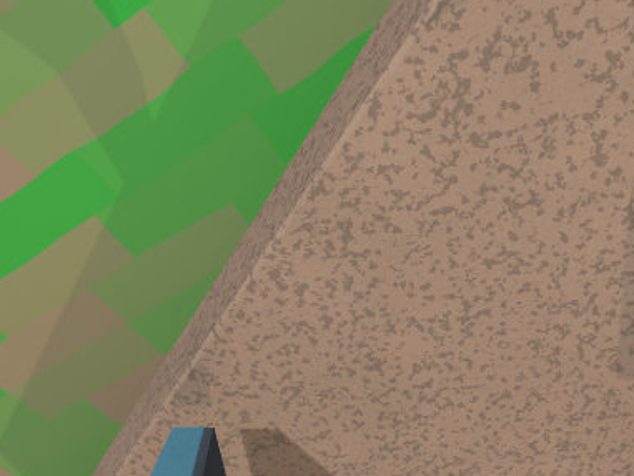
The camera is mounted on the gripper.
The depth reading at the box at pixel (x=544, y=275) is 11 cm.
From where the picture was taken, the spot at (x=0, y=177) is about 13 cm away.
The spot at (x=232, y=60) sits 12 cm from the camera.
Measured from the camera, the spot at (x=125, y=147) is 13 cm away.
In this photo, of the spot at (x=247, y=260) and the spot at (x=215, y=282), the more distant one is the spot at (x=215, y=282).
